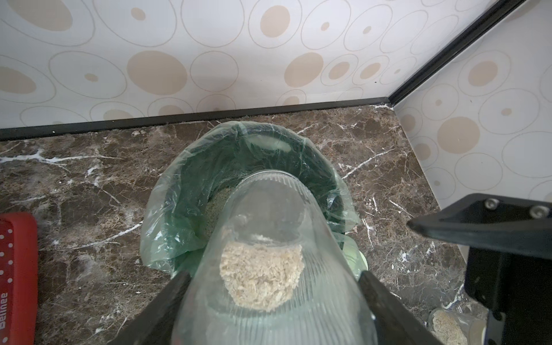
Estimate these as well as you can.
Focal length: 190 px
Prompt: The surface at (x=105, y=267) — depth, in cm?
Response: 35.0 cm

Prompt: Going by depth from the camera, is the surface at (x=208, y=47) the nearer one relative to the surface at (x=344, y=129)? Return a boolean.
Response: true

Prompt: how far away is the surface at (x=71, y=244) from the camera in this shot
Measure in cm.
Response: 34.7 cm

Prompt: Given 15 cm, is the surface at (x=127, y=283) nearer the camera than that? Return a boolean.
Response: false

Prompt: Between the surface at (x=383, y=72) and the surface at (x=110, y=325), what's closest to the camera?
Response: the surface at (x=110, y=325)

